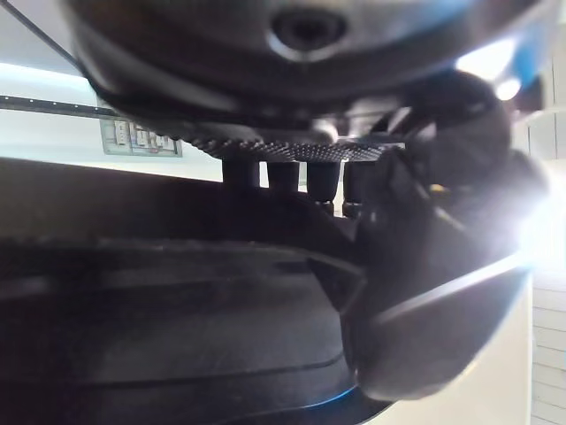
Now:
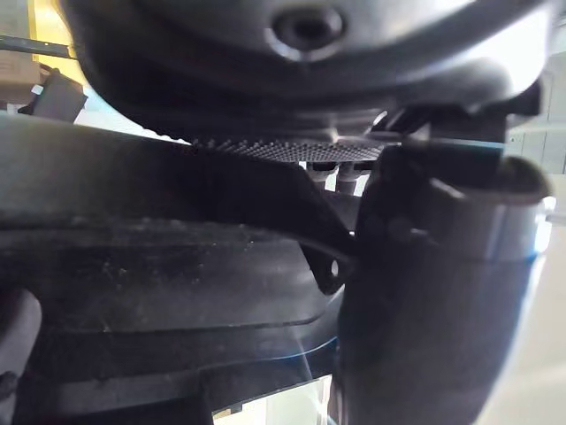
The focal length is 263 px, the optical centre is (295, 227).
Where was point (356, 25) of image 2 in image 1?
moved
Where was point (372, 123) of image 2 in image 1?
on the gripper
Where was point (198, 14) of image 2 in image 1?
on the gripper
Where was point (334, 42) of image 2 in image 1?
on the gripper
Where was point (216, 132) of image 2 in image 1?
on the gripper
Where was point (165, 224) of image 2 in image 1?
on the gripper
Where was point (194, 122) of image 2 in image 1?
on the gripper
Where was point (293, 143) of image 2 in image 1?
on the gripper
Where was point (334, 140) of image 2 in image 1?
on the gripper
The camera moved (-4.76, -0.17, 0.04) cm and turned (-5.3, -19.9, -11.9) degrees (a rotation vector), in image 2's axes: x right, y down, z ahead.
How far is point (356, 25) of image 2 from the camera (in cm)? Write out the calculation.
Match in image 1: it moved, so can't triangulate
Depth ≈ 3.9 cm
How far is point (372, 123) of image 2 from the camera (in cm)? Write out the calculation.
Match in image 1: it moves with the camera, so can't triangulate
Depth ≈ 5.7 cm
